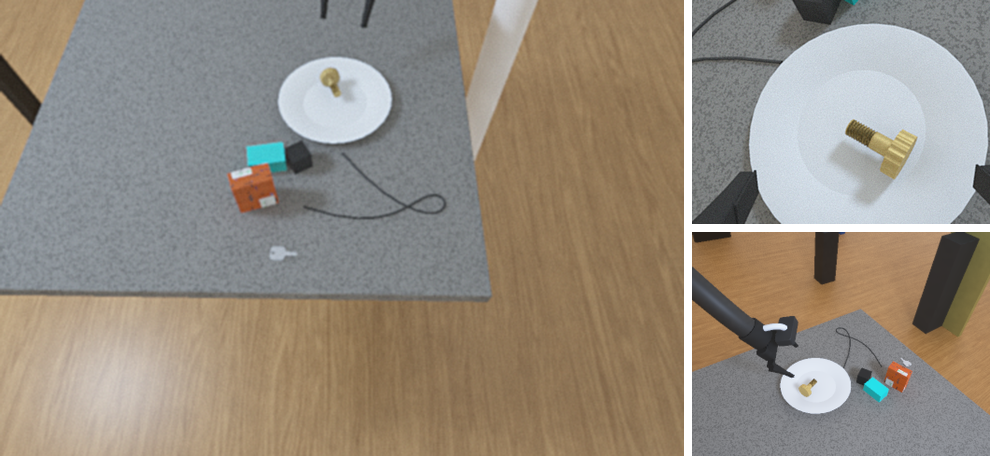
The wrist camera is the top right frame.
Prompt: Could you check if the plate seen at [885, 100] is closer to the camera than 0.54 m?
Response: Yes.

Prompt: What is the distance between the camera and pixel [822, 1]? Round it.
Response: Approximately 0.26 m.

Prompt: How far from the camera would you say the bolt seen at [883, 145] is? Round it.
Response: Approximately 0.21 m.

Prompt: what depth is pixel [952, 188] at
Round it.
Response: Approximately 0.20 m.

